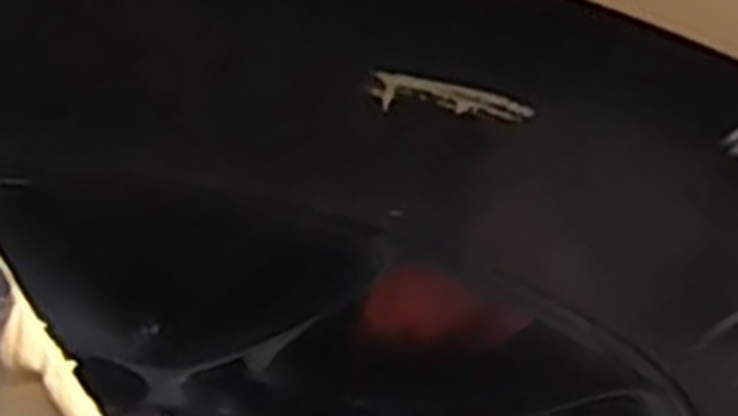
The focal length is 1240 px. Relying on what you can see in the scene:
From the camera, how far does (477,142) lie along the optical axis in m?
0.381

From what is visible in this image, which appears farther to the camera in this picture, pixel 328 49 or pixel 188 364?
pixel 188 364

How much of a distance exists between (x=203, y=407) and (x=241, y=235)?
216 millimetres

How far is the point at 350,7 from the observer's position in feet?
1.166

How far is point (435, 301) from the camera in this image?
566 mm

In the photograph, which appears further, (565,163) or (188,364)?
(188,364)

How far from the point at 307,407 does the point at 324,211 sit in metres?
0.221

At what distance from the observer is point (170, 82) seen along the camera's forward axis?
368 millimetres

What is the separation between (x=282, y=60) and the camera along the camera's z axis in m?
0.362

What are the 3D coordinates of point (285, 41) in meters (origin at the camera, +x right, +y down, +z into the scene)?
(-0.024, -0.047, 0.361)

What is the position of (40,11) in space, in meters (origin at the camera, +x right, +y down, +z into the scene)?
(-0.094, -0.056, 0.360)

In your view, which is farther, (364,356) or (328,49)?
(364,356)

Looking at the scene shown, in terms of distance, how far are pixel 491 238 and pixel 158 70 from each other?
0.127 metres

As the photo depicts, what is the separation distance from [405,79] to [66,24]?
0.324 feet

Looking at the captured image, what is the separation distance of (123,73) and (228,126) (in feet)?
0.113

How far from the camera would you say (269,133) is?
0.377 metres

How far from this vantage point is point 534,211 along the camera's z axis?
16.04 inches

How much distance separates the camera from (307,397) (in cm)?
61.0

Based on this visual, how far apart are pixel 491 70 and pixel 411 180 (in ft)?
0.159

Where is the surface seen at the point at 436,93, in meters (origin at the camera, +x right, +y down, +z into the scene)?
(0.020, -0.033, 0.366)

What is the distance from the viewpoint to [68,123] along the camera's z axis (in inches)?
15.33
